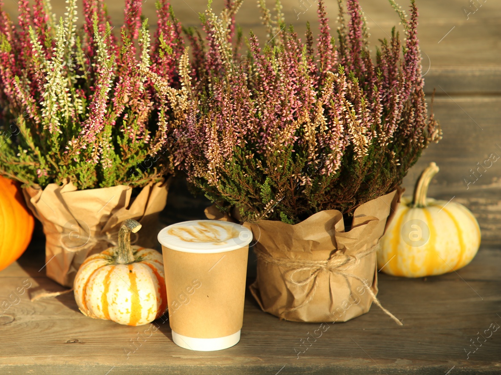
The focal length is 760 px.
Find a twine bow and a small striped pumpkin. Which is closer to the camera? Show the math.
Twine bow: pixel (322, 266), depth: about 71.0 cm
Small striped pumpkin: pixel (428, 234), depth: about 82.1 cm
Compare the depths: 71.0 < 82.1
Closer: twine bow
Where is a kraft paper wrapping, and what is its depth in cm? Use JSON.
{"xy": [320, 262], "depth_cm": 71.0}
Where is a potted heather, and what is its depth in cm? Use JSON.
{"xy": [305, 148], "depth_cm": 69.1}
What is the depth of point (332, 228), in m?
0.690
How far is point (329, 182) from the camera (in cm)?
68.3
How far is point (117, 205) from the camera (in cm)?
77.3
